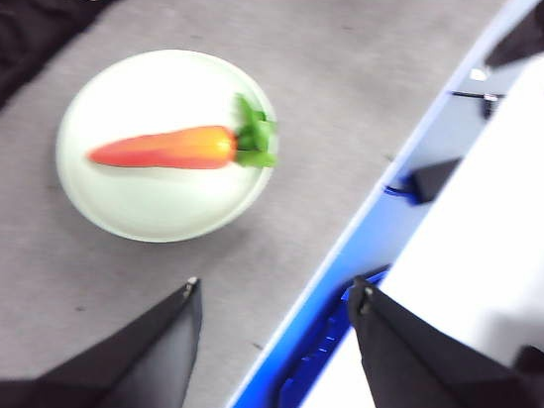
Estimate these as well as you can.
What depth does the camera see the plate at (142,206) at?
about 42.3 cm
Compute the depth of point (227,247) in camera coordinates.
about 41.5 cm
For this image, determine the depth of point (171,142).
about 40.1 cm
